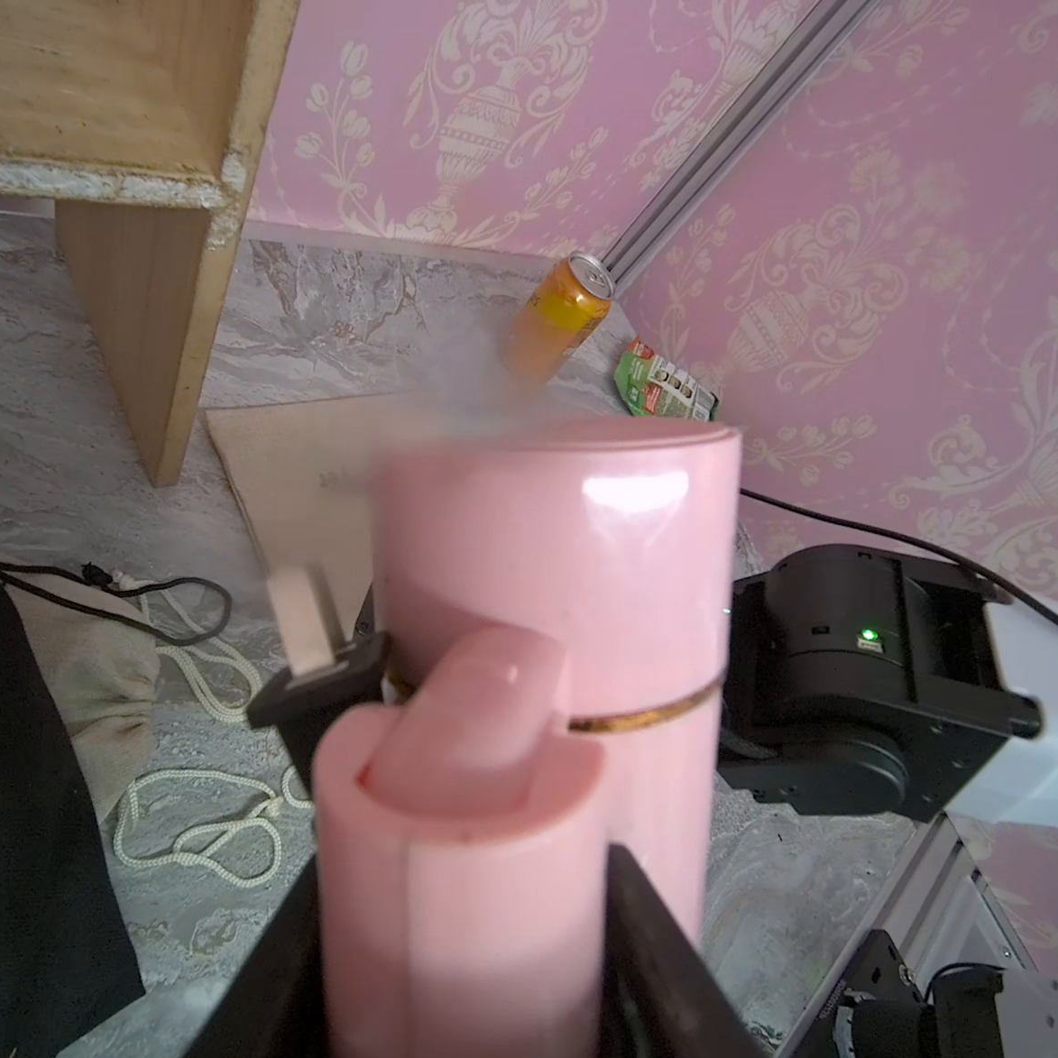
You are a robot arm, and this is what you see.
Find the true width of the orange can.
6.2 centimeters.
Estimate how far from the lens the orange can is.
54.8 centimeters.
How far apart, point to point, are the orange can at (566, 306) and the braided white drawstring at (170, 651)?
41.4 centimeters.
